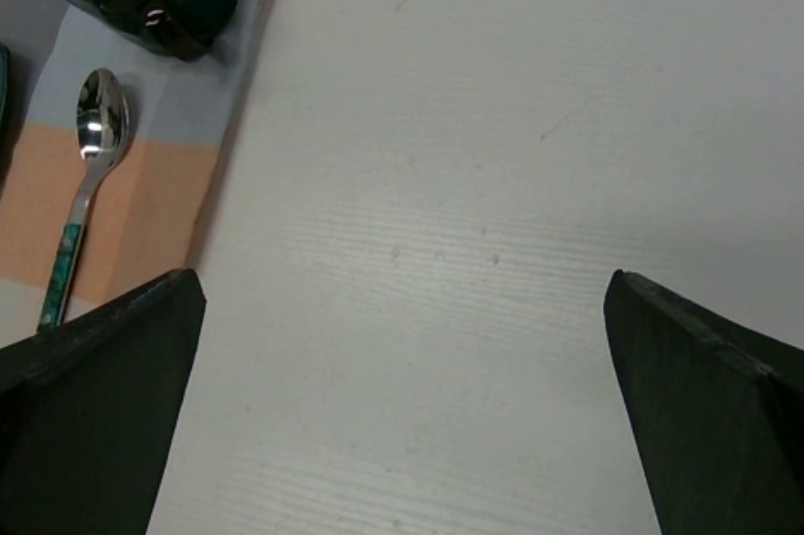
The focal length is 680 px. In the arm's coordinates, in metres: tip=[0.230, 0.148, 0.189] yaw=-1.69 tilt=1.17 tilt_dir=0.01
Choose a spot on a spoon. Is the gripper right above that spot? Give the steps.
Spoon: pixel (90, 175)
Spot straight below the gripper: (518, 342)
Error right in the image ≈ -0.259 m
Error up in the image ≈ 0.106 m
Image right, in the arm's axes = (cos(yaw), sin(yaw)) = (cos(-1.69), sin(-1.69)) = (-0.119, -0.993)
Image up, in the arm's axes = (-sin(yaw), cos(yaw)) = (0.993, -0.119)
Move = error right × image right + error up × image up = -0.259 × (-0.119, -0.993) + 0.106 × (0.993, -0.119) = (0.136, 0.245) m
Target = tip + move = (0.230, 0.148) + (0.136, 0.245) = (0.366, 0.393) m
Distance to move = √(0.136² + 0.245²) = 0.280 m
Lined up (within 0.02 m)? 0.280 ≥ 0.02, so no
